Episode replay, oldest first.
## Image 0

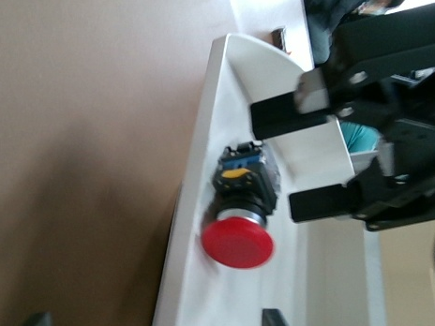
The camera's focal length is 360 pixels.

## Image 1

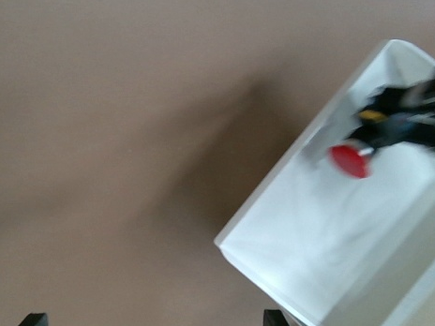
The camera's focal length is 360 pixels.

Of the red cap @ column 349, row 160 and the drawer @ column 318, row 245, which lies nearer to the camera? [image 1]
the red cap
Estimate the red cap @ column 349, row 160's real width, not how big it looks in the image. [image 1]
about 0.041 m
